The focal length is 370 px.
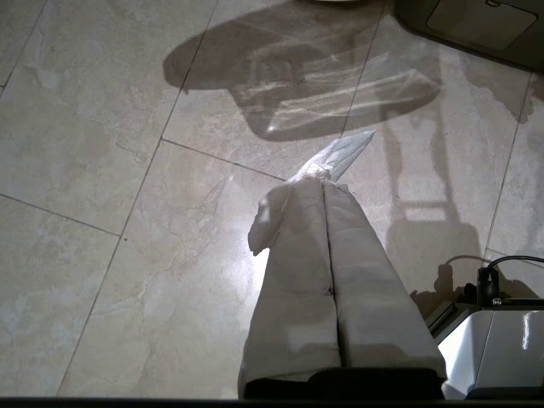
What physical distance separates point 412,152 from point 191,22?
19.54 inches

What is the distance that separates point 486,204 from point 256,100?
47.4 cm

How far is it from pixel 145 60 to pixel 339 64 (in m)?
0.373

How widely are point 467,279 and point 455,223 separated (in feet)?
0.336

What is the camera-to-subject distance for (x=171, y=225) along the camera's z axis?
26.25 inches

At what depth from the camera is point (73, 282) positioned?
65.3 centimetres

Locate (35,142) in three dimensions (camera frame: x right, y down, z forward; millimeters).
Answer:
(-432, -113, 690)

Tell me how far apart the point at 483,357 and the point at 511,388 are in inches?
1.87

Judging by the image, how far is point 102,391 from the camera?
24.94 inches

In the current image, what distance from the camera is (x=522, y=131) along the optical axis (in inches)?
27.06

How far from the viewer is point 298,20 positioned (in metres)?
0.726

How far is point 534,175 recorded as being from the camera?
0.674m

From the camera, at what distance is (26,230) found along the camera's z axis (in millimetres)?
668

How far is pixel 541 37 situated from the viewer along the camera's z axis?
23.90 inches

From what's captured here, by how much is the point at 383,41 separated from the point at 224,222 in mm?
472

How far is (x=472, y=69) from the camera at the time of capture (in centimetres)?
70.8

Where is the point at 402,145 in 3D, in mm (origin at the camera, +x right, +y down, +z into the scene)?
(246, -110, 685)

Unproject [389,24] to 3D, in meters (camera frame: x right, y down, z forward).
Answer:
(0.235, -0.359, 0.725)
